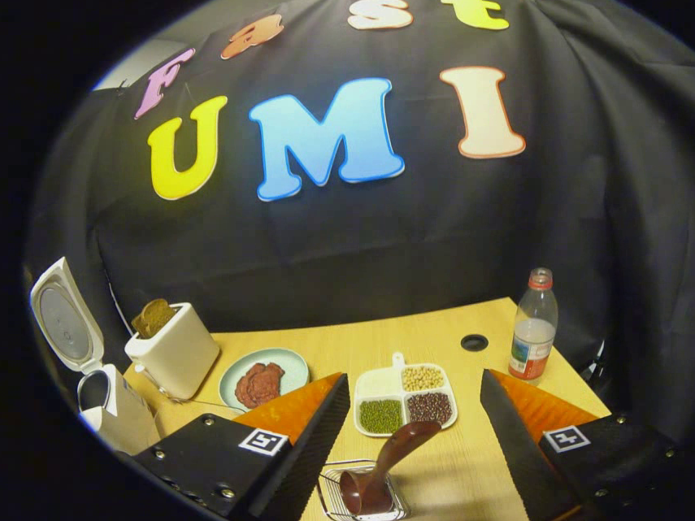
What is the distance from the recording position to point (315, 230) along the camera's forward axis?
55.5 cm

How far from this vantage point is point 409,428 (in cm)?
13.9

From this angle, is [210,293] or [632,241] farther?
[210,293]

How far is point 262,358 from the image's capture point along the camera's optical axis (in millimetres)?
521

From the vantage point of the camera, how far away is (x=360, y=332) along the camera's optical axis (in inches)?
22.26

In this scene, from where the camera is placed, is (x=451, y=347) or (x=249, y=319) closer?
(x=451, y=347)

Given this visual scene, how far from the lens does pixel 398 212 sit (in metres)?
0.517

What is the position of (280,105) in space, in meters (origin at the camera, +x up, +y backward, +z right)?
(0.399, -0.493, -0.182)

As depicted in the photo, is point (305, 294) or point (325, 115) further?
point (305, 294)

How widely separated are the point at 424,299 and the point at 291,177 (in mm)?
425

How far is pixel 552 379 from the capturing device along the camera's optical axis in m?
0.267

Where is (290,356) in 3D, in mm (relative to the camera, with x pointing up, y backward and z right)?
(-220, -504, -128)

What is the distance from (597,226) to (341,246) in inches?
23.51

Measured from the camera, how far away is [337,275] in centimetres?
57.6

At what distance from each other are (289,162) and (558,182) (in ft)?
1.961

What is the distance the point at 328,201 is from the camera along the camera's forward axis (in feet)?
1.751

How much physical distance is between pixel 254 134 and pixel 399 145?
1.119 ft

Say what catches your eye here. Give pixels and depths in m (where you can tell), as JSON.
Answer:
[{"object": "spoon", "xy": [383, 470]}, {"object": "toaster", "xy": [171, 358]}, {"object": "wooden counter", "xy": [452, 474]}, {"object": "rice cooker", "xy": [104, 405]}, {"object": "bottle", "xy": [532, 337], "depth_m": 0.243}]
